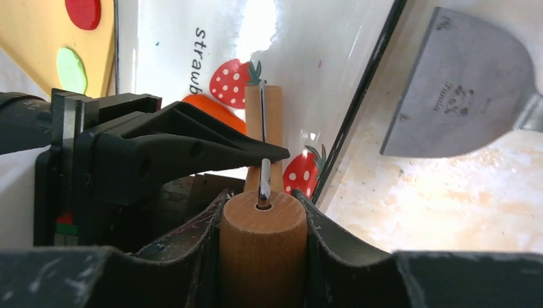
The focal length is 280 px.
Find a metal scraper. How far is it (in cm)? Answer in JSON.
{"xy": [461, 90], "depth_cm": 16.7}
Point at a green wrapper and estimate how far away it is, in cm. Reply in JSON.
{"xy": [72, 70], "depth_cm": 37.2}
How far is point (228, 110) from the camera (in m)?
0.278
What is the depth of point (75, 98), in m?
0.086
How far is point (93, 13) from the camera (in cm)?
31.6
